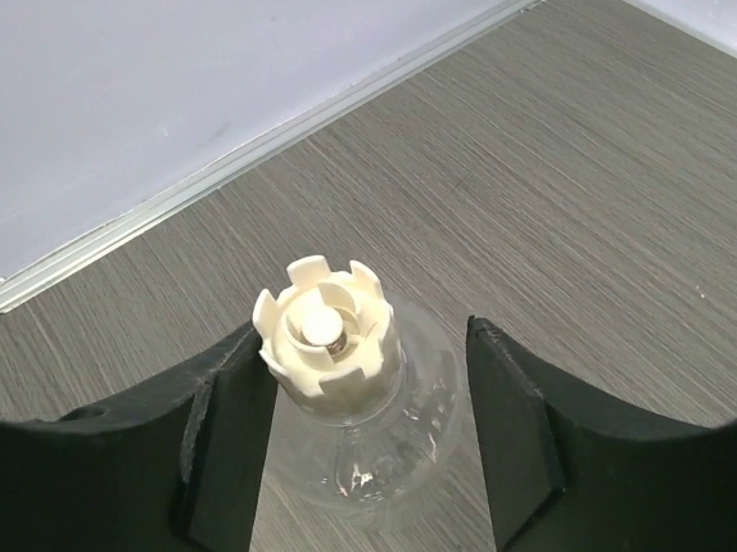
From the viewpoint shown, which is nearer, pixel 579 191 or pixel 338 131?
pixel 579 191

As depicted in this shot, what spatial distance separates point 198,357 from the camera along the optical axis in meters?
0.111

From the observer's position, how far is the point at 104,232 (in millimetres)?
369

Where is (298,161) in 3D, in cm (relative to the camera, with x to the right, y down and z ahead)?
(-5.3, -8.8, 38.5)

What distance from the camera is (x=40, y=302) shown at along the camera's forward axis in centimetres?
33.4

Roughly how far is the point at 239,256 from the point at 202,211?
0.052 meters

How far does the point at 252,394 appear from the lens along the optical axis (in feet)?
0.391

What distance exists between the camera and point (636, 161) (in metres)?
0.368

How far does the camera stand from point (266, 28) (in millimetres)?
393

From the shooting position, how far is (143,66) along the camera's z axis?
0.355m

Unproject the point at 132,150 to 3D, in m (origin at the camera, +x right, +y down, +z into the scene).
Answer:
(-0.184, -0.098, 0.395)

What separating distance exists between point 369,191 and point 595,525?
0.318 meters

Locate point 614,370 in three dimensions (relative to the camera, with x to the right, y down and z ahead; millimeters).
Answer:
(143, 55, 287)

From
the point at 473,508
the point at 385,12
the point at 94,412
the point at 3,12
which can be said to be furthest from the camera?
the point at 385,12

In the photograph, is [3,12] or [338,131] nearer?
[3,12]

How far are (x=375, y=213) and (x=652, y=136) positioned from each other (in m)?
0.227

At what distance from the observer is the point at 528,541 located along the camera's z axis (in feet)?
0.292

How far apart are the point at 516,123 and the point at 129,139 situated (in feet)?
0.989

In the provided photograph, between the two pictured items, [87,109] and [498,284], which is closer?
[498,284]

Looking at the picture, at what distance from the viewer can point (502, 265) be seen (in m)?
0.328

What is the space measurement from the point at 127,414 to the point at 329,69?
436mm

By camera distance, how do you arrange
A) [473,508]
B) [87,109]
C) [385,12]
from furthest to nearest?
[385,12]
[87,109]
[473,508]

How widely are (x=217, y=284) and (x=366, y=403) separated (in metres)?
0.237
